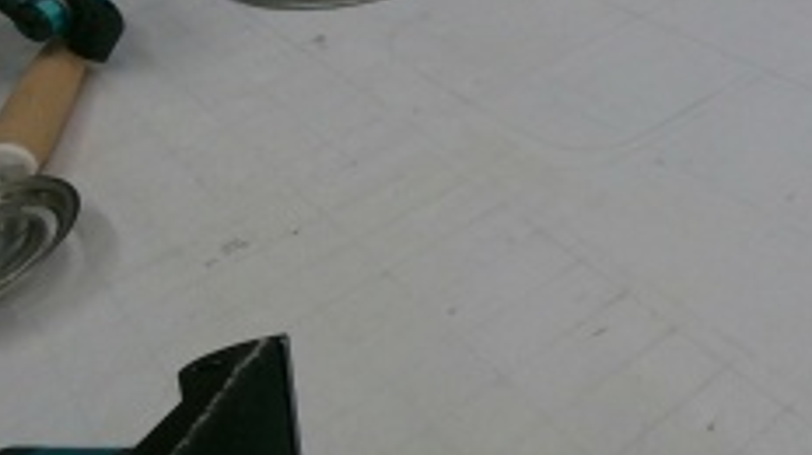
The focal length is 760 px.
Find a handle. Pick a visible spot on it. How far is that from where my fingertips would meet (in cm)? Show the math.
Where the fingertips would meet: pixel (570, 390), depth: about 11.2 cm
Handle: pixel (29, 124), depth: about 29.1 cm
Forward = object depth - fingertip depth = 29.1 - 11.2 = 17.9 cm
Right of the fingertips: about -19.4 cm
Down from the fingertips: about -9.2 cm
Distance = sqrt(forward^2 + right^2 + down^2) = sqrt(17.9^2 + (-19.4)^2 + (-9.2)^2) = 28.0 cm
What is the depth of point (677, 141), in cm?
27.6
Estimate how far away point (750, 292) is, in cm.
22.3
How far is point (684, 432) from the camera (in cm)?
19.2
